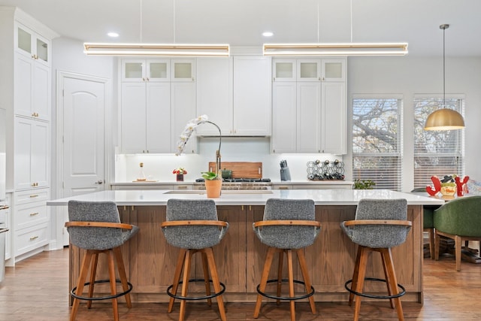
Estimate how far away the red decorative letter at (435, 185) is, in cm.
459.0
